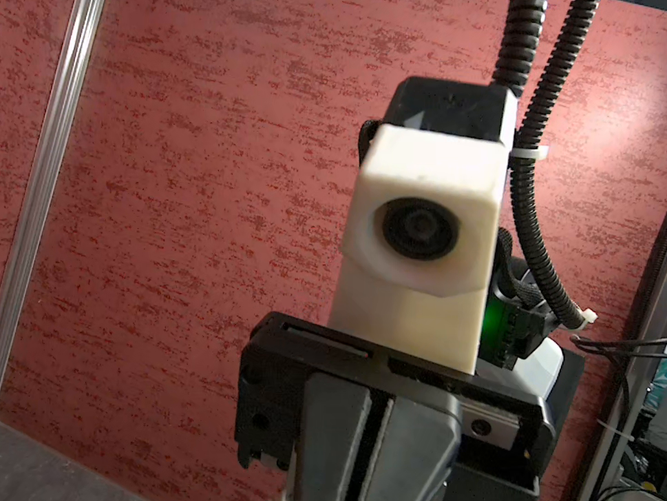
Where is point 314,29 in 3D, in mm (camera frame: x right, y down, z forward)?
(-38, -342, 787)

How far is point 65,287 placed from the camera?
0.82 metres

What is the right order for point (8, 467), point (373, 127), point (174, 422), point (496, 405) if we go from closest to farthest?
point (373, 127) → point (496, 405) → point (8, 467) → point (174, 422)

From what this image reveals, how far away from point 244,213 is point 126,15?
1.332ft

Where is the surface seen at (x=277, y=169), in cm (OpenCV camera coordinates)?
(-10.1, -12.7, 79.1)

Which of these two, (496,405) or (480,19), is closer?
(496,405)

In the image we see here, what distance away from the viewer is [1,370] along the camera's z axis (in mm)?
823

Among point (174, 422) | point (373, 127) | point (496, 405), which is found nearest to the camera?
point (373, 127)

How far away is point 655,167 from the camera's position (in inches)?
29.11

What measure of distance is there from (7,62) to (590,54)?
89.3cm

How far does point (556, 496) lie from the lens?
0.74m

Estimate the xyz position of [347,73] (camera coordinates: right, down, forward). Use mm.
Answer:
(18, -270, 782)

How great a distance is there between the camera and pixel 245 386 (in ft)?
0.53

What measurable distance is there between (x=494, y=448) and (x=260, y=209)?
0.68 metres

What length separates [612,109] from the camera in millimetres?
746

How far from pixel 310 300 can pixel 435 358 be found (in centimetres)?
62.9

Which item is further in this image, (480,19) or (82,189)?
(82,189)

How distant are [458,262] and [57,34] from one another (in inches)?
35.84

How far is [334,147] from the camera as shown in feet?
2.57

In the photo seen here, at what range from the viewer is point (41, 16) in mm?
730

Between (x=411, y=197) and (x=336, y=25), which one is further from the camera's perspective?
(x=336, y=25)

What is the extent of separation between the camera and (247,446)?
0.17 metres

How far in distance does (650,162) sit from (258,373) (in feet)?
2.53
